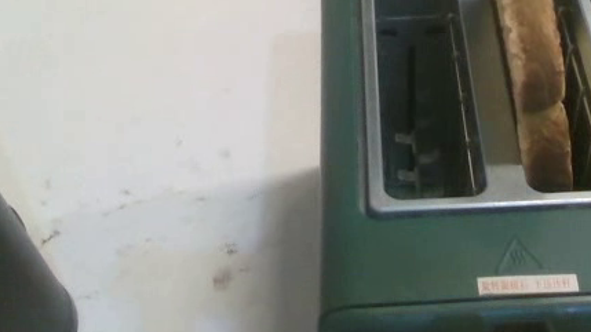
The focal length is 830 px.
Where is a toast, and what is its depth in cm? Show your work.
Location: (535, 53)
Edges: (505, 56), (560, 46)
Size in the image = √((560 - 505)² + (56 - 46)²) = 56 px
Physical size ≈ 1.7 cm
Depth = focal length · physical size / size in the image = 830 · 1.7 / 56 = 25.2 cm
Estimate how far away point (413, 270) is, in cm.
25.7
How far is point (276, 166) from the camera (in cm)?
50.6
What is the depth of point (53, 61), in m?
0.571
